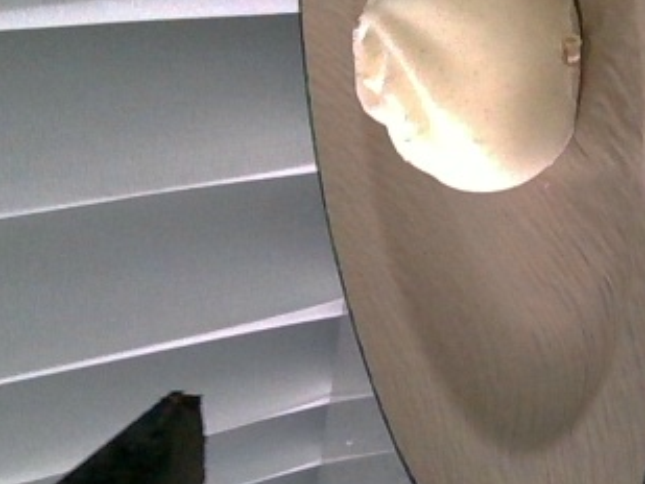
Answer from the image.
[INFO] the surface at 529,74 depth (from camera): 137 mm.
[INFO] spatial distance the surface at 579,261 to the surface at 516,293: 34 mm.
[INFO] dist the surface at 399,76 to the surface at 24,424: 530 mm.
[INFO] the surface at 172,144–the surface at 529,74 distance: 294 mm.
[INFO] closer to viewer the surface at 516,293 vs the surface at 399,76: The surface at 399,76.
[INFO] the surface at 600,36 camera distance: 136 mm.
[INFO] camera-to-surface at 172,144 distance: 411 mm.
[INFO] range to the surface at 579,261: 161 mm.
